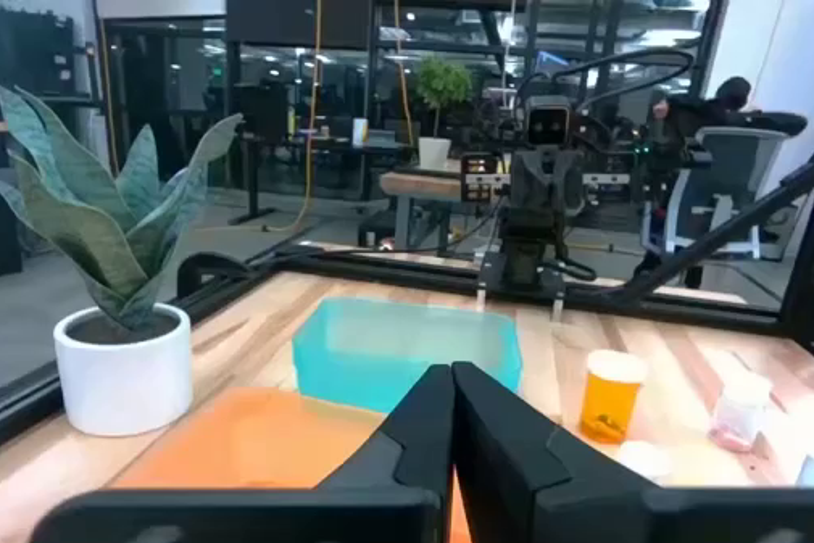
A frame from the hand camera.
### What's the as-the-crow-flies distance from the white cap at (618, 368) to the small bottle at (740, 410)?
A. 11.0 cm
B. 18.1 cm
A

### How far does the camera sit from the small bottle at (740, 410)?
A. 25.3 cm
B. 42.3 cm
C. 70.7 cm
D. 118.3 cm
B

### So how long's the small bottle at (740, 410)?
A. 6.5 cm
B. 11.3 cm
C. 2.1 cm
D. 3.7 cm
A

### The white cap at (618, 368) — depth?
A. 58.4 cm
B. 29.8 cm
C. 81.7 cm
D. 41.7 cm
D

